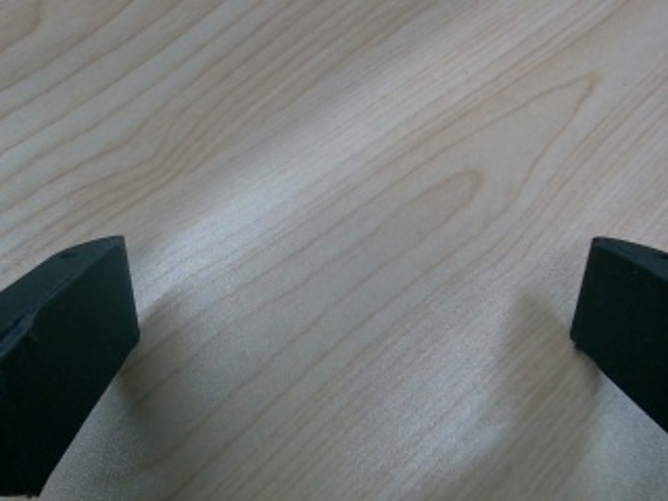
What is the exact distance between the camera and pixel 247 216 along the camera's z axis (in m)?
0.118

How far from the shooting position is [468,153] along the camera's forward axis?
0.418 ft

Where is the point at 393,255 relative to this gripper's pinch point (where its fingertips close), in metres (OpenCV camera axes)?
(0.010, -0.006, 0.002)

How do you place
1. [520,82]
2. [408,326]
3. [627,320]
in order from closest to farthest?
[627,320] → [408,326] → [520,82]

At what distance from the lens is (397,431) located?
0.101 meters

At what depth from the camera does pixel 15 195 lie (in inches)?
4.57

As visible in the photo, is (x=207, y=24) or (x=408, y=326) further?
(x=207, y=24)

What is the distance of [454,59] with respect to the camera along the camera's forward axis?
0.139 m

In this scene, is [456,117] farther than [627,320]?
Yes

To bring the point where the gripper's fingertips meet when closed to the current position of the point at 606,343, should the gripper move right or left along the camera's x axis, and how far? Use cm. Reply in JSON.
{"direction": "right", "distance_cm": 4.5}

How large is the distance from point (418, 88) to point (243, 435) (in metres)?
0.106

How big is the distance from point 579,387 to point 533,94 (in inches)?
3.27

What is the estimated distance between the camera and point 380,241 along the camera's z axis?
117mm

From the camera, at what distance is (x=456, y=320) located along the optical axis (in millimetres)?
110

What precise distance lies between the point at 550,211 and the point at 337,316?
0.063 m

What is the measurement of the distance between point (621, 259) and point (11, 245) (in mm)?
135

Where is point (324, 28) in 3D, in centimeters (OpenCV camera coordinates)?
(-0.3, -6.9, 14.1)

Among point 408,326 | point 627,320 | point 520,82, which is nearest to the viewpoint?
point 627,320

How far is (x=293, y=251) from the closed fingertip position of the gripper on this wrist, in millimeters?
17

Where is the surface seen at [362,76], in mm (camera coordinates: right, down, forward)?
(8, -52, 135)

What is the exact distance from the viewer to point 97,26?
0.138 meters

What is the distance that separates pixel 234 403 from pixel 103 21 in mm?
123

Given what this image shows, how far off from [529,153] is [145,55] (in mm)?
116

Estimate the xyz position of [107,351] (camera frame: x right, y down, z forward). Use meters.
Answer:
(-0.038, 0.017, 0.075)

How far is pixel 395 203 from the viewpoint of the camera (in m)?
0.121

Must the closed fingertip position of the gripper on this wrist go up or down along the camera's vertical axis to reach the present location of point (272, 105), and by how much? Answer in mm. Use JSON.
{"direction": "up", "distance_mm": 49}
